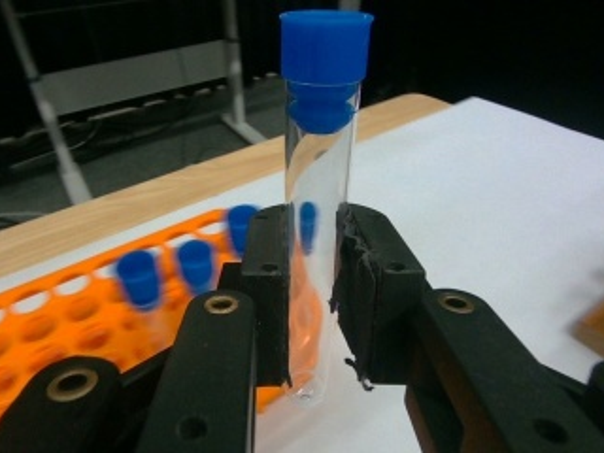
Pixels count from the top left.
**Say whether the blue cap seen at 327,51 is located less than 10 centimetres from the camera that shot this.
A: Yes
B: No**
A: Yes

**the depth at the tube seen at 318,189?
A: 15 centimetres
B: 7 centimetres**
B: 7 centimetres

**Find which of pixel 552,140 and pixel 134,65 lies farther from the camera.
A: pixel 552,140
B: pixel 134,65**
B: pixel 134,65

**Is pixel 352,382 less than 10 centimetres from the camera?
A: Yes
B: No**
B: No

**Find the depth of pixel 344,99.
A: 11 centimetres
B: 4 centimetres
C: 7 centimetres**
C: 7 centimetres

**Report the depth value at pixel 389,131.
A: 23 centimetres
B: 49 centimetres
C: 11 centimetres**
B: 49 centimetres

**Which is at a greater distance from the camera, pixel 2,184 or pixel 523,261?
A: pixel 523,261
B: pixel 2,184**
B: pixel 2,184

